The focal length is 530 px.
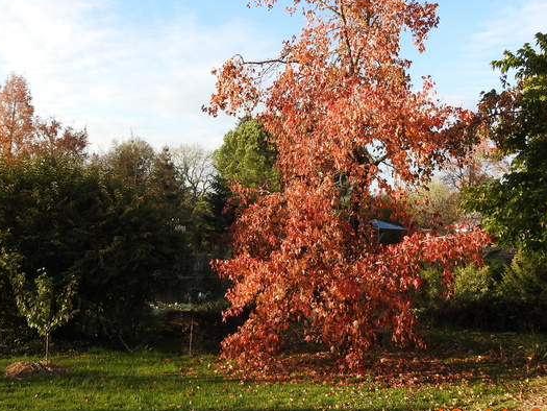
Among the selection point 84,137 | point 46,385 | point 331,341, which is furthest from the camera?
point 84,137

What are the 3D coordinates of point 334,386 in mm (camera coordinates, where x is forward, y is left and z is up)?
(9675, -1119, -3240)

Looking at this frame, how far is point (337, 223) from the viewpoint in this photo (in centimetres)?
1040

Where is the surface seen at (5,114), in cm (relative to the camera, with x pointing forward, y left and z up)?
(3147, 1555, 536)

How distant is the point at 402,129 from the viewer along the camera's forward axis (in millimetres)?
10167

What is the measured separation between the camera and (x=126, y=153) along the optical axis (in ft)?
128

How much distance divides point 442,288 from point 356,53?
447 inches

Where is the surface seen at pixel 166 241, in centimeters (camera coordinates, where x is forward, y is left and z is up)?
(1346, 266, -88)

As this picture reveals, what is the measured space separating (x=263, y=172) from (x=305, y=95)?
21780mm

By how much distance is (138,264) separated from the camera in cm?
1287

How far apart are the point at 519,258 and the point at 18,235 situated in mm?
16258

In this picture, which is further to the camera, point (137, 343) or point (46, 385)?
point (137, 343)

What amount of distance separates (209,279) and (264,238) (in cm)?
1266

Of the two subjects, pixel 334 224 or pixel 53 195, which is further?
pixel 53 195

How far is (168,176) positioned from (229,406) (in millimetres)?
30155

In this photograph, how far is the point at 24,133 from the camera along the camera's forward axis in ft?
103

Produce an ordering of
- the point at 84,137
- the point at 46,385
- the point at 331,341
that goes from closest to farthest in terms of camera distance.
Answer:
the point at 46,385 < the point at 331,341 < the point at 84,137

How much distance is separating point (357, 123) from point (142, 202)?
6153 millimetres

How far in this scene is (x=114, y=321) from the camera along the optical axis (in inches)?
499

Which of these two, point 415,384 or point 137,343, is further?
point 137,343

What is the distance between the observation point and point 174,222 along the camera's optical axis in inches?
555

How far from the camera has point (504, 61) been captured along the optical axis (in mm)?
13358

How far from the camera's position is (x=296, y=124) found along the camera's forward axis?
38.5 ft
